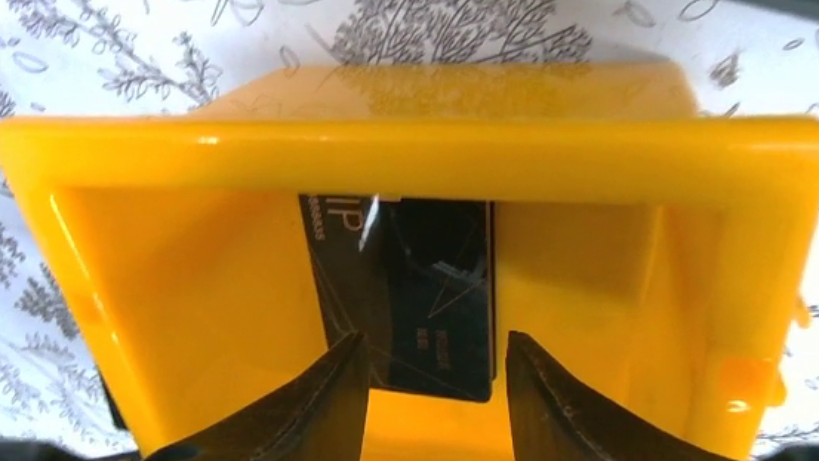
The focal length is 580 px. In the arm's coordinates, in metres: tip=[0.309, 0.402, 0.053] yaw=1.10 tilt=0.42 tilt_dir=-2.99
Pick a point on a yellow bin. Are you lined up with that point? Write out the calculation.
Yellow bin: at (653, 226)
Where the gripper would land: (448, 318)
Offset right in the image ≈ 0.049 m
Offset up in the image ≈ 0.029 m
Image right, in the arm's axes = (cos(yaw), sin(yaw)) = (cos(1.10), sin(1.10)) = (0.454, 0.891)
Image up, in the arm's axes = (-sin(yaw), cos(yaw)) = (-0.891, 0.454)
Move = offset right · image right + offset up · image up = 0.049 · (0.454, 0.891) + 0.029 · (-0.891, 0.454) = (-0.004, 0.057) m
Target = tip + move = (0.309, 0.402) + (-0.004, 0.057) = (0.305, 0.459) m
Length of the move = √((-0.004)² + 0.057²) = 0.057 m
Lined up (within 0.02 m)? 0.057 ≥ 0.02, so no
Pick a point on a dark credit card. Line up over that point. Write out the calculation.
Dark credit card: at (400, 264)
Where the gripper would land: (448, 318)
Offset right in the image ≈ -0.014 m
Offset up in the image ≈ 0.016 m
Image right, in the arm's axes = (cos(yaw), sin(yaw)) = (cos(1.10), sin(1.10)) = (0.454, 0.891)
Image up, in the arm's axes = (-sin(yaw), cos(yaw)) = (-0.891, 0.454)
Move = offset right · image right + offset up · image up = -0.014 · (0.454, 0.891) + 0.016 · (-0.891, 0.454) = (-0.021, -0.005) m
Target = tip + move = (0.309, 0.402) + (-0.021, -0.005) = (0.288, 0.397) m
Length of the move = √((-0.021)² + (-0.005)²) = 0.022 m
Lined up already (within 0.02 m)? 0.022 ≥ 0.02, so no
